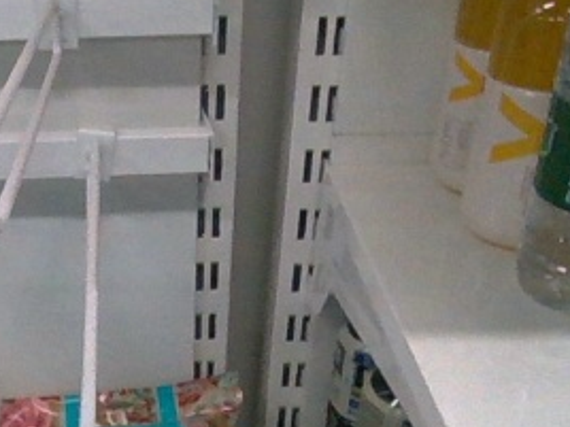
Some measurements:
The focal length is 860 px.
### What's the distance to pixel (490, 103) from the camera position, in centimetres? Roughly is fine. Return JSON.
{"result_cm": 51}

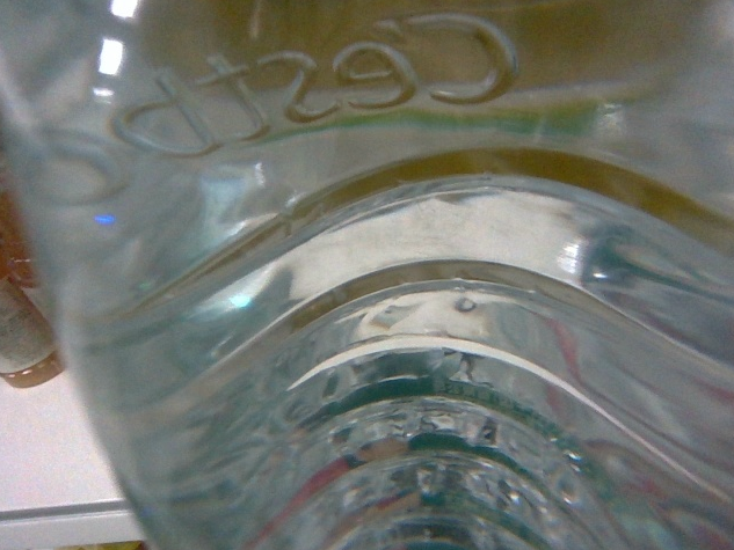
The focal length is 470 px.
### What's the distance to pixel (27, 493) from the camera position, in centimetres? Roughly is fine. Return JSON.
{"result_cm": 34}

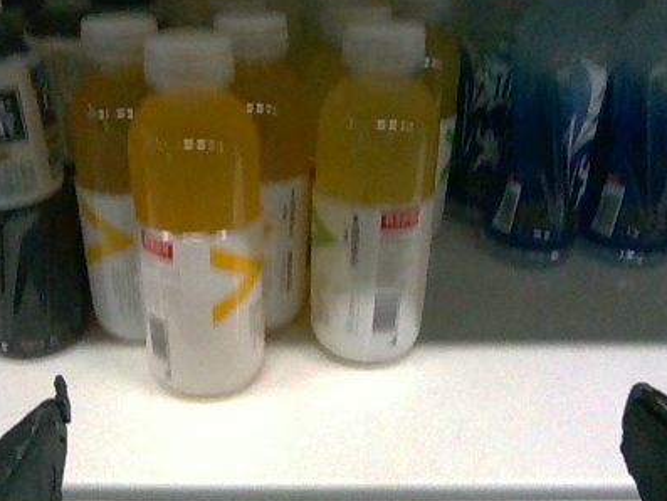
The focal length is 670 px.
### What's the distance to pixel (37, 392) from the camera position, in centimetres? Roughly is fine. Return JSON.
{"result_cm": 37}

